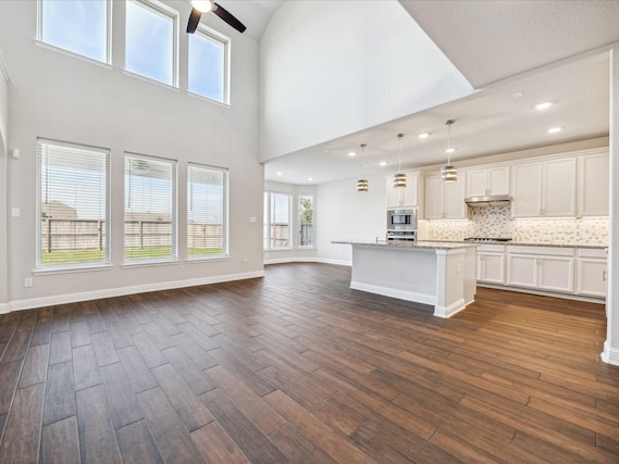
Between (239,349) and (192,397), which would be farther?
(239,349)

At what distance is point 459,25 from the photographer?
220 cm

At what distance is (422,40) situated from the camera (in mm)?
3662

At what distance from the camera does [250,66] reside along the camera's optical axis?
252 inches

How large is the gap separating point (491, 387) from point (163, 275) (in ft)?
16.5

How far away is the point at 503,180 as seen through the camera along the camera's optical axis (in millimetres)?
5709

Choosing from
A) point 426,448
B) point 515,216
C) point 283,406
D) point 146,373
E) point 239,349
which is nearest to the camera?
point 426,448

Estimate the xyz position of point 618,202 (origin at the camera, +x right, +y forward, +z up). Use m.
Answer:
(2.63, 2.50, 0.25)

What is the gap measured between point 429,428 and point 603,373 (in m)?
1.84

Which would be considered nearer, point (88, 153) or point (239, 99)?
point (88, 153)

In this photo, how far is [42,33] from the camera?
388cm

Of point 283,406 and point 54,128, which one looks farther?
point 54,128

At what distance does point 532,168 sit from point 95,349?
7224 mm

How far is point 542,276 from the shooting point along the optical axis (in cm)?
508

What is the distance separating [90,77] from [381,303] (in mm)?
5835

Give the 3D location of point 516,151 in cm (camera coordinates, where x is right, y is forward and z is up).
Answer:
(413, 576, 162)

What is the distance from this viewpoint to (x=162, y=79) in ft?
16.7

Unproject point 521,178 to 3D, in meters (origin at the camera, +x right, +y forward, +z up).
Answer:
(4.05, 5.51, 1.03)

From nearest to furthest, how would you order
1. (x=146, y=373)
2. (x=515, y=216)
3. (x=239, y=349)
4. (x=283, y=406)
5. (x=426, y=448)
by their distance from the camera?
1. (x=426, y=448)
2. (x=283, y=406)
3. (x=146, y=373)
4. (x=239, y=349)
5. (x=515, y=216)

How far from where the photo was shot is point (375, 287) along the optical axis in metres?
4.94

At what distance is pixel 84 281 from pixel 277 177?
553 cm

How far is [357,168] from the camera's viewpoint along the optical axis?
24.5 ft

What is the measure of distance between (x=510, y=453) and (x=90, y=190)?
5702 millimetres
